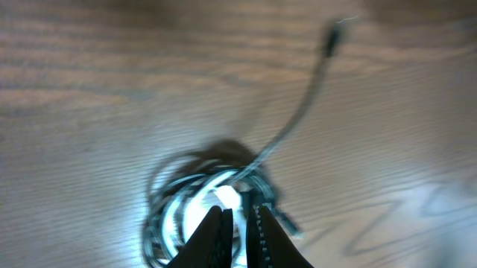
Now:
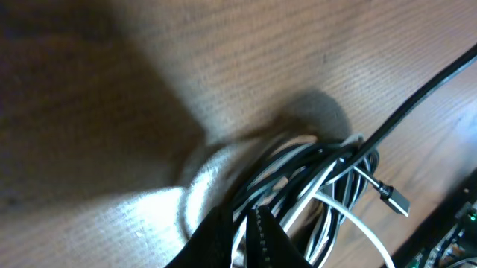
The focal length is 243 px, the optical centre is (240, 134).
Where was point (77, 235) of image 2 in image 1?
[101, 176]
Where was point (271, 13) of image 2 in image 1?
[208, 100]
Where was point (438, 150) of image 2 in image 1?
[381, 223]
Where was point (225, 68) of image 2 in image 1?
[183, 119]
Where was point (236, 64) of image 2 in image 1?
[188, 118]
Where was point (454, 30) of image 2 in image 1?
[355, 126]
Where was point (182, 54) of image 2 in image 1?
[164, 110]
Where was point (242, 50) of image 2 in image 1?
[192, 113]
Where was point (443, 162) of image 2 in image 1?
[396, 241]
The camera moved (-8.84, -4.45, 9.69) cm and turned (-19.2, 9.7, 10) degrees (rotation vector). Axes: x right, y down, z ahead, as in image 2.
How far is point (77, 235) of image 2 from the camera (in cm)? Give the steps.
In image 1: (101, 176)
Lens distortion: small
Corrected for the turn = (101, 176) rotated by (19.2, -9.7, -10) degrees = (47, 124)
Shift in y = 124 - 235 = -111 px
Pixels from centre = 124 - 134 = -10 px
Depth = (focal length * move down - pixels from centre * move ahead) / shift = (243 * (-4.45) - (-10) * 9.69) / (-111) = (-1081.35 - (-96.9)) / (-111) = -984.45 / (-111) = 8.9 cm
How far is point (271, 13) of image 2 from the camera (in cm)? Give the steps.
In image 1: (208, 100)
Lens distortion: small
Corrected for the turn = (208, 100) rotated by (19.2, -9.7, -10) degrees = (144, 17)
Shift in x = 144 - 271 = -127 px
Pixels from centre = 144 - 240 = -96 px
Depth = (focal length * move right - pixels from centre * move ahead) / shift = (243 * (-8.84) - (-96) * 9.69) / (-127) = (-2148.12 - (-930.24)) / (-127) = -1217.88 / (-127) = 9.6 cm
